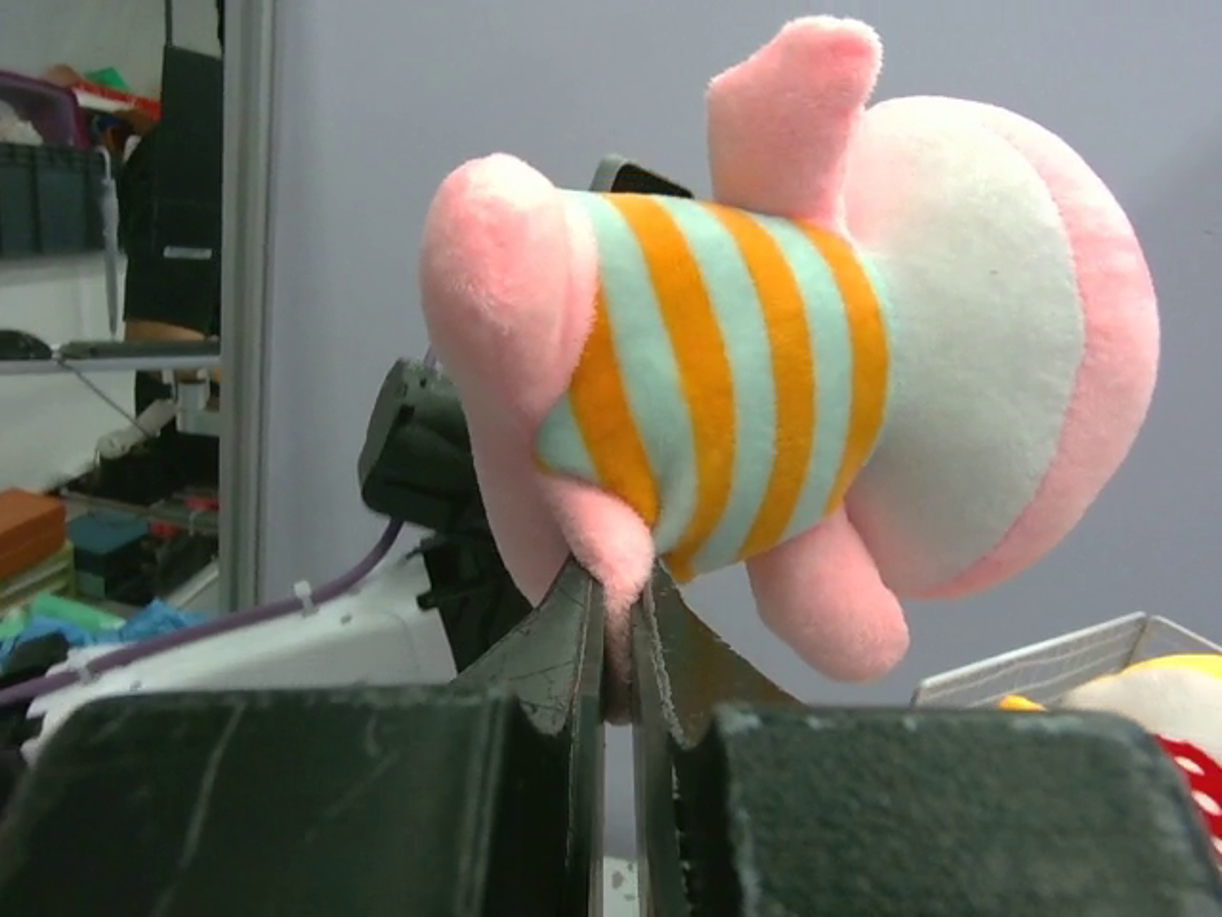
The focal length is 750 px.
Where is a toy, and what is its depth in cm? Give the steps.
Location: (860, 377)
Endpoints: (486, 500), (1127, 221)
Apparent size = sqrt((1127 - 486)^2 + (500 - 221)^2) = 699 px
Real size: about 14.3 cm
Depth = focal length * real size / apparent size = 750 * 14.3 / 699 = 15.3 cm
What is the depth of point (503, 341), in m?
0.118
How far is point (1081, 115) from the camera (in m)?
0.572
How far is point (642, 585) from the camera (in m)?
0.120
